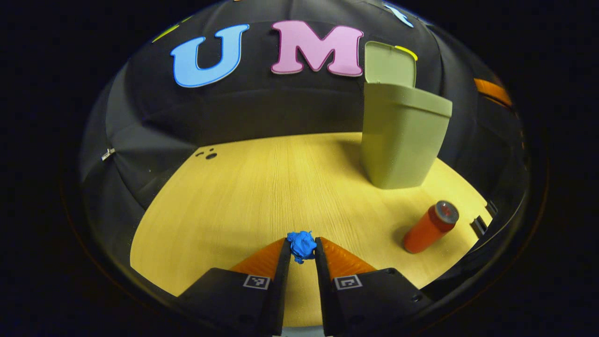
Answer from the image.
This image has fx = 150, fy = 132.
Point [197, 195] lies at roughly 0.344 m from the camera.
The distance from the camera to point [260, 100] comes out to 0.491 m.
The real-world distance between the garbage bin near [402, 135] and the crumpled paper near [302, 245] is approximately 0.290 m.
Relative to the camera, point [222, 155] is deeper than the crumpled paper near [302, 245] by 0.419 m.
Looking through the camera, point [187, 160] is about 0.528 m away.
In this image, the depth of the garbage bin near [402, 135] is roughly 0.246 m.
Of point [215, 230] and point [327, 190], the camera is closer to point [215, 230].
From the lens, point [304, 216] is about 0.288 m away.
